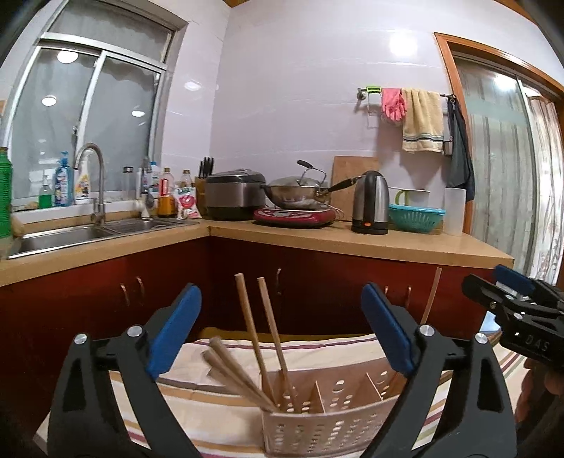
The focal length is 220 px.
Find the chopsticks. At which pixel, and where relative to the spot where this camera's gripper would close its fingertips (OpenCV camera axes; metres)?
(275, 338), offset (-0.006, 0.072, 0.060)

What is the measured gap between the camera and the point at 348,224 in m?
0.95

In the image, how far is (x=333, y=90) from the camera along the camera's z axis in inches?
42.62

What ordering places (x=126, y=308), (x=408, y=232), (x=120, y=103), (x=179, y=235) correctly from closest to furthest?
(x=126, y=308), (x=179, y=235), (x=408, y=232), (x=120, y=103)

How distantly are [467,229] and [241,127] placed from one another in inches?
60.93

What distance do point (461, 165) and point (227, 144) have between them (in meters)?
1.48

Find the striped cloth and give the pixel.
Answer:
[197,356]

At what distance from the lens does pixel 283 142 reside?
126.5 cm

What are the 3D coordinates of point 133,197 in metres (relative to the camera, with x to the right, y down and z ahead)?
(-0.867, -0.179, 1.041)

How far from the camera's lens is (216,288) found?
2.895ft

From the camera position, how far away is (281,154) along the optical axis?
128.4 cm

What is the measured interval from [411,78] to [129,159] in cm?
177.2

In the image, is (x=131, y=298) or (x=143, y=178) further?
(x=143, y=178)

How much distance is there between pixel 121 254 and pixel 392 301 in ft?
2.66

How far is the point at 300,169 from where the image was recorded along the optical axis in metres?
1.24

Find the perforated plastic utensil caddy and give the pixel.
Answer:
[328,419]

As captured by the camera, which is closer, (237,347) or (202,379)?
(202,379)

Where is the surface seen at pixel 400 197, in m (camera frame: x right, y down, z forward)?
(0.527, -0.137, 0.855)

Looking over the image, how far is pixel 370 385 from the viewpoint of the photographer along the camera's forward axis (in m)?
0.18

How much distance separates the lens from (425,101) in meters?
0.79
